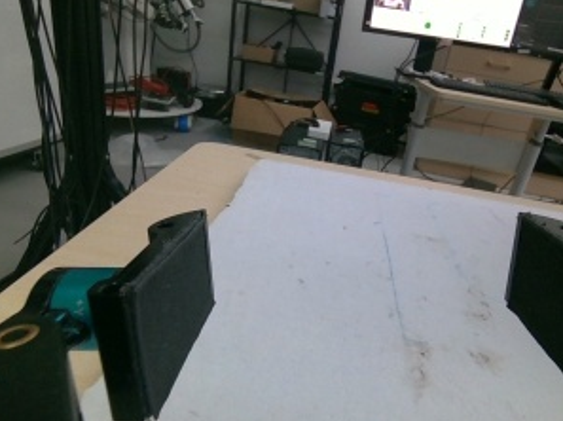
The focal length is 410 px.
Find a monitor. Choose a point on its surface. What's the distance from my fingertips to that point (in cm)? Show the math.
Where the fingertips would meet: at (355, 243), depth ≈ 11.4 cm
Monitor: at (444, 10), depth ≈ 165.6 cm
Forward = object depth − fingertip depth = 165.6 − 11.4 = 154.2 cm
Right of the fingertips ≈ 49.1 cm
Down from the fingertips ≈ -84.1 cm
Distance = √(forward² + right² + down²) = √(154.2² + 49.1² + (-84.1)²) = 182.4 cm
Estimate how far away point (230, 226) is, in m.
0.32
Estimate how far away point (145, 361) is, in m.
0.07
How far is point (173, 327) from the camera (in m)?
0.08
